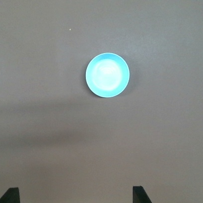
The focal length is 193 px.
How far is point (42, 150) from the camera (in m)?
0.627
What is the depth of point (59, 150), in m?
0.626
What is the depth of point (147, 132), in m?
0.599
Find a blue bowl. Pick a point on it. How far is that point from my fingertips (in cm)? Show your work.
Where the fingertips would meet: pixel (76, 189), depth ≈ 16.4 cm
Blue bowl: pixel (107, 75), depth ≈ 56.1 cm
Ahead = object depth - fingertip depth = 56.1 - 16.4 = 39.7 cm
Right of the fingertips ≈ 6.6 cm
Down from the fingertips ≈ -19.0 cm
Distance = sqrt(ahead^2 + right^2 + down^2) = sqrt(39.7^2 + 6.6^2 + (-19.0)^2) = 44.5 cm
